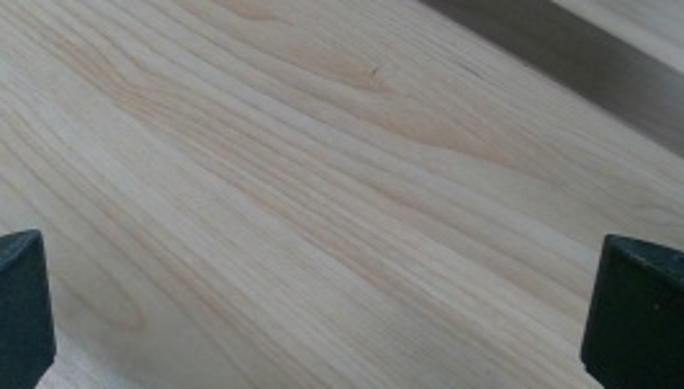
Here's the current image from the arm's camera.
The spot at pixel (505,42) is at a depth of 39 cm.
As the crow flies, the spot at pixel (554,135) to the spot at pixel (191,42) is 20 cm.
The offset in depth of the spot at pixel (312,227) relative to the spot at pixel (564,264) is -4 cm.
